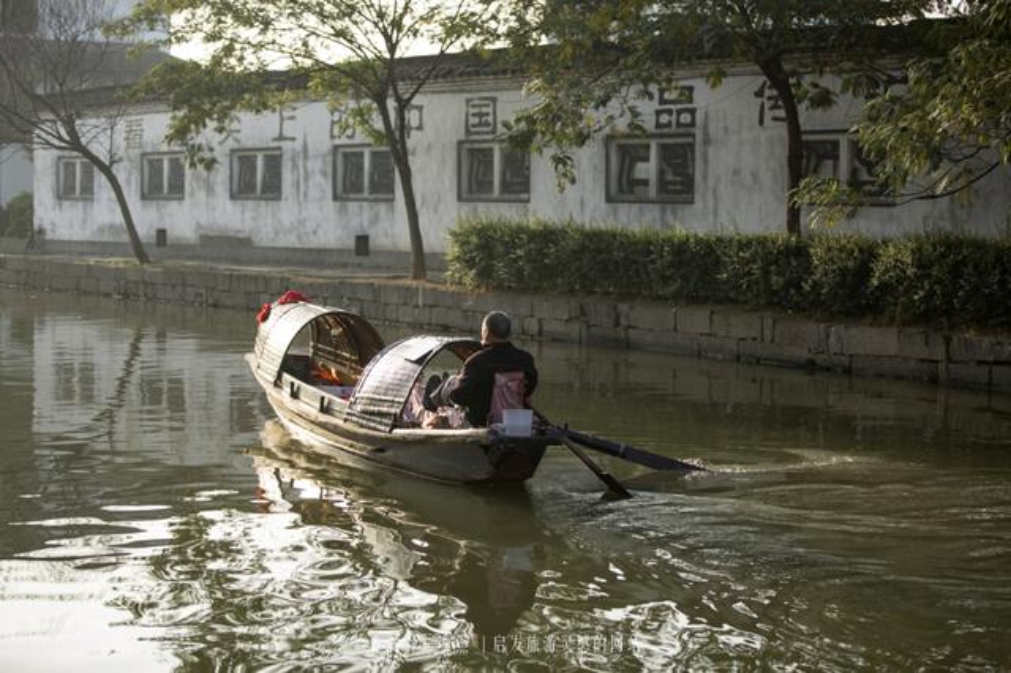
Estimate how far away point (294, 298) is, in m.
16.719
